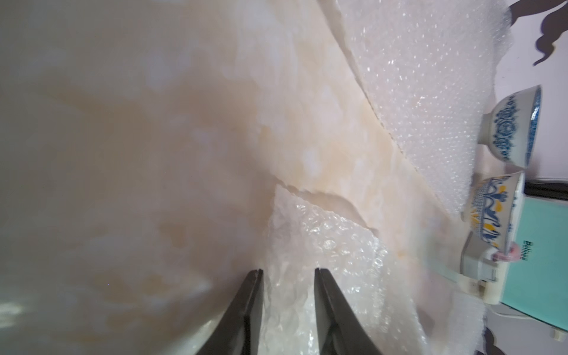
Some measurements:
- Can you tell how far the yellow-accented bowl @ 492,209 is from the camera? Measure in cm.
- 27.4 cm
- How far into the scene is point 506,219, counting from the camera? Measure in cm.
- 26.0 cm
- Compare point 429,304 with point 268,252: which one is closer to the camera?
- point 268,252
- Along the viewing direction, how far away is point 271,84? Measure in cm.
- 8.9 cm
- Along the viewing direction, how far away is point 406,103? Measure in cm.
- 16.1 cm
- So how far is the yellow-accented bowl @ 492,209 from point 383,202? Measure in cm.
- 23.8 cm
